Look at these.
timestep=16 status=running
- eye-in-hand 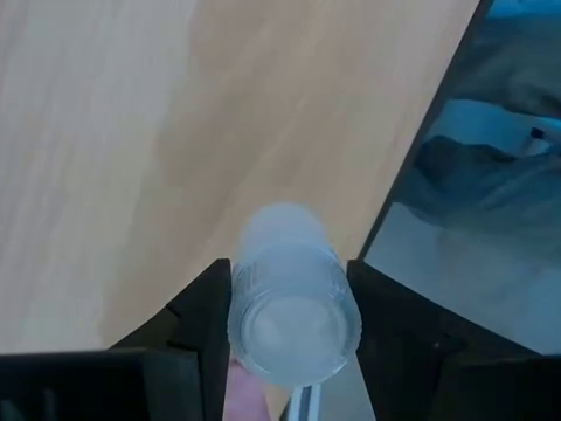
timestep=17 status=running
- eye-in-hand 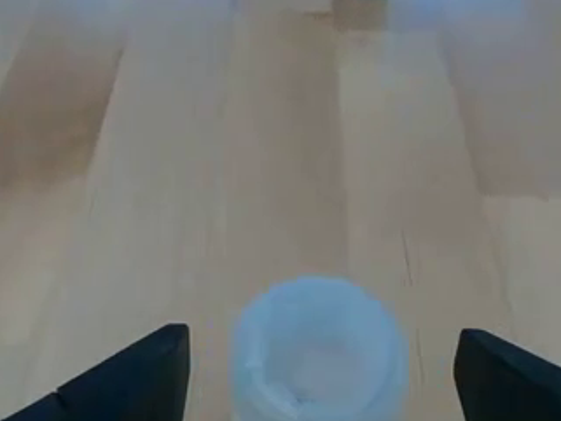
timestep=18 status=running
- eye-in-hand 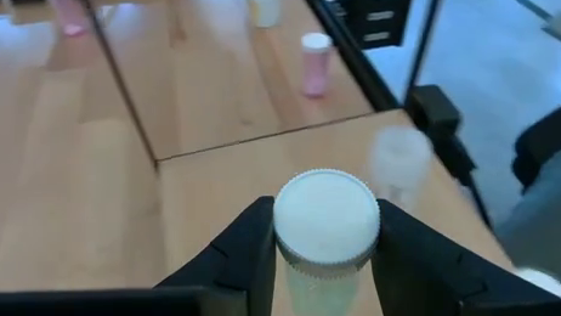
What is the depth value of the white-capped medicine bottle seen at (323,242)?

Estimated at 94 mm.

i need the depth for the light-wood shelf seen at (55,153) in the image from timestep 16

149 mm.

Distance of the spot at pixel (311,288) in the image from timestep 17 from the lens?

That's 107 mm.

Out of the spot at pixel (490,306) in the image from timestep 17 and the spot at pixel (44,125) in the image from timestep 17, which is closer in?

Should be the spot at pixel (490,306) in the image from timestep 17.

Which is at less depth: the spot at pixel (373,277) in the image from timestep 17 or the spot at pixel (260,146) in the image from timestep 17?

Should be the spot at pixel (373,277) in the image from timestep 17.

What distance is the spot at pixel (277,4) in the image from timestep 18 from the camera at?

The depth is 496 mm.

